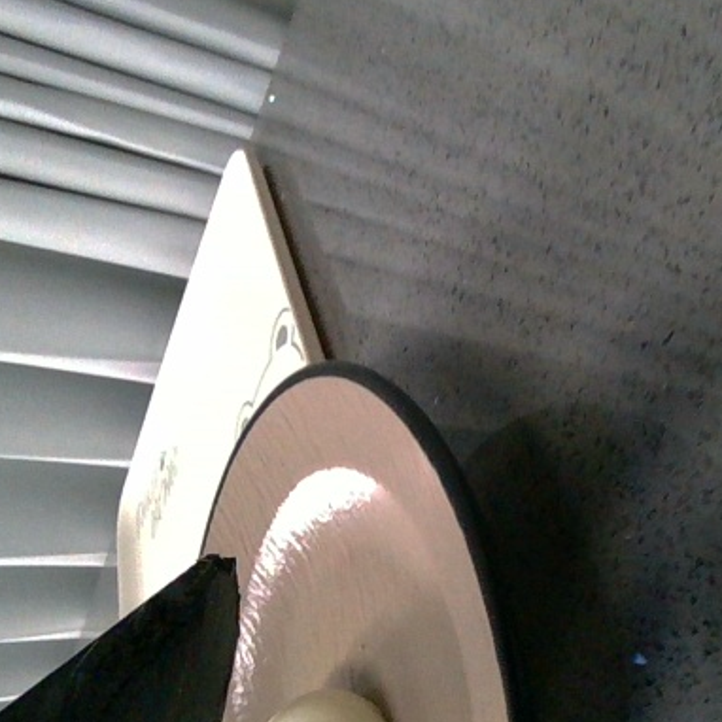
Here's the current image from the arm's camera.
Projected onto the approach axis, the distance from the fingertips to the plate seen at (x=343, y=515) comes to 12 centimetres.
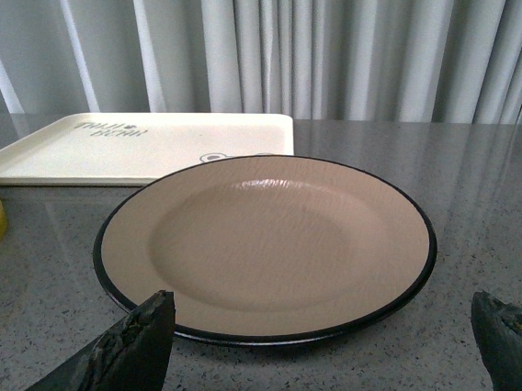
Projected onto the approach axis, the distance from the fingertips to the plate seen at (x=276, y=250) comes to 15 centimetres.
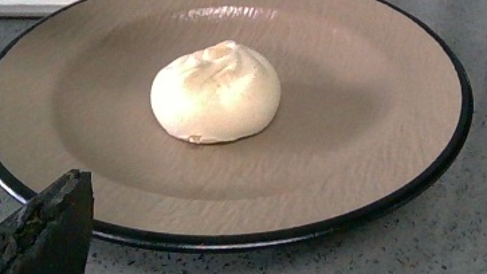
Projected onto the approach axis, the distance from the fingertips to the plate seen at (x=370, y=124) comes to 13 centimetres.
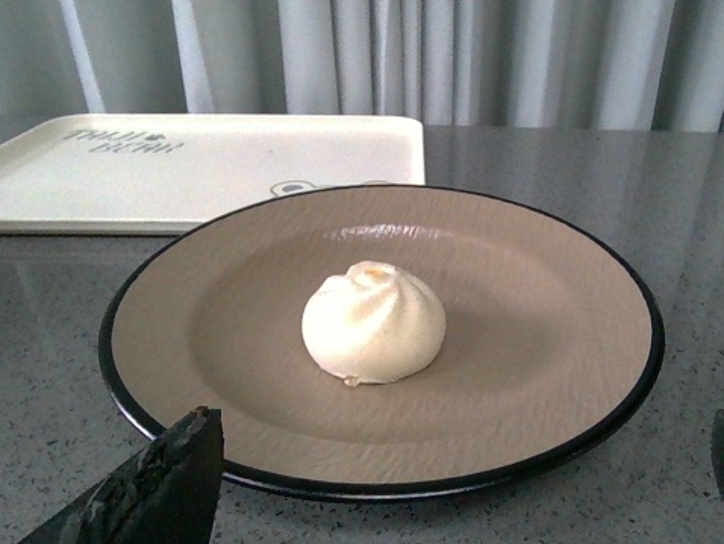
Projected onto the approach axis, the distance from the fingertips to the plate seen at (x=550, y=355) comes to 12 centimetres.
